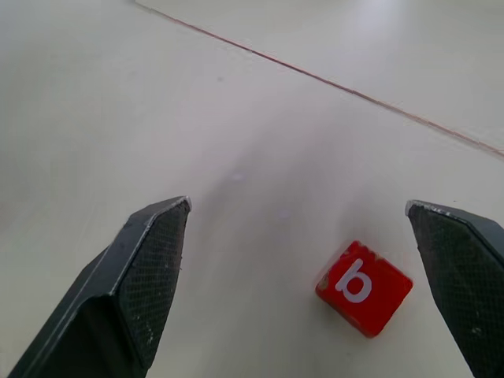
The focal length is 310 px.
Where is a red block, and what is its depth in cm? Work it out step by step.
Location: (363, 285)
Edges: (343, 315), (386, 260)
Size in the image = sqrt((386 - 343)^2 + (315 - 260)^2) = 70 px
Real size: about 3.0 cm
Depth = focal length * real size / size in the image = 310 * 3.0 / 70 = 13.3 cm
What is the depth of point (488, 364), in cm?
6.7
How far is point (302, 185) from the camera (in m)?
0.173
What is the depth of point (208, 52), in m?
0.246
